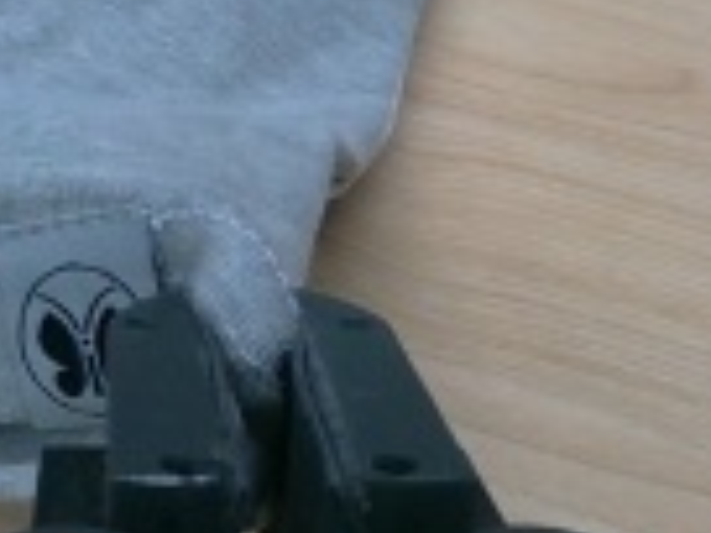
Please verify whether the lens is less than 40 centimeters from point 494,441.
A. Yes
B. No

A. Yes

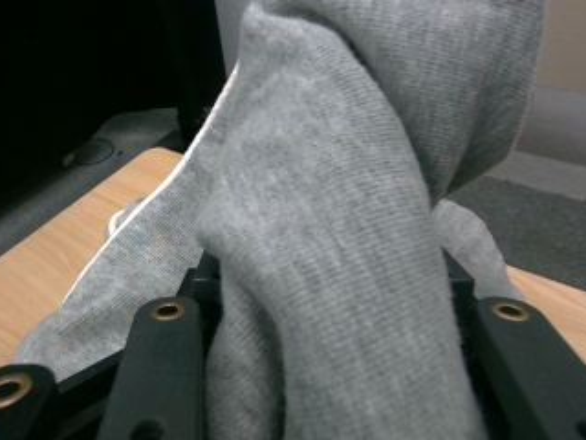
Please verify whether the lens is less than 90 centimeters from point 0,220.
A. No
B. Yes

A. No

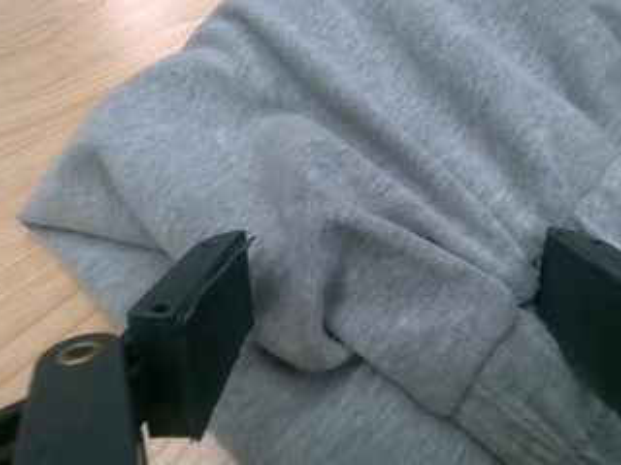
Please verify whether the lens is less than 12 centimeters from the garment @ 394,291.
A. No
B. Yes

B. Yes

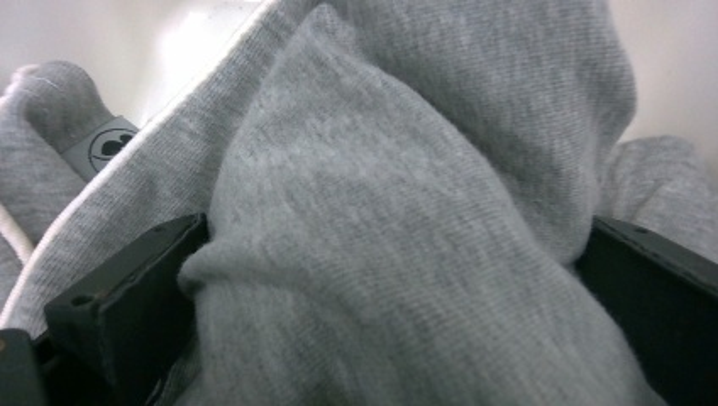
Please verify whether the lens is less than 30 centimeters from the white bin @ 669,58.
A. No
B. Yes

B. Yes

